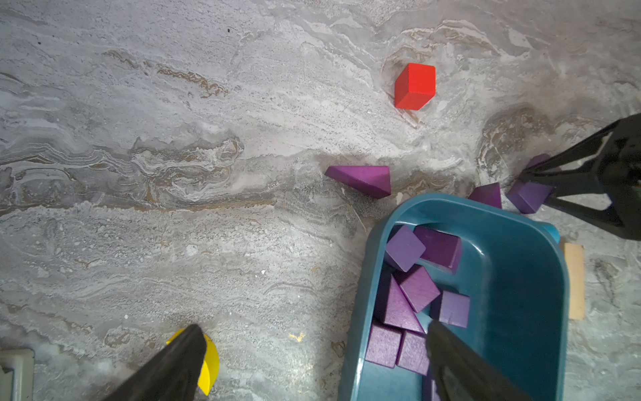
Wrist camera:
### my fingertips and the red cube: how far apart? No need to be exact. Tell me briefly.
The red cube sits 225 millimetres from the gripper's fingertips.

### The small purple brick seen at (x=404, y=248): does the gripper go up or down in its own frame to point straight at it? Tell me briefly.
You'd move down.

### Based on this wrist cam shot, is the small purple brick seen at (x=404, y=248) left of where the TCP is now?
No.

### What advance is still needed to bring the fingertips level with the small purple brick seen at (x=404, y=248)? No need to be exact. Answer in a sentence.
The fingertips would draw even with the small purple brick seen at (x=404, y=248) after a forward move of 101 millimetres.

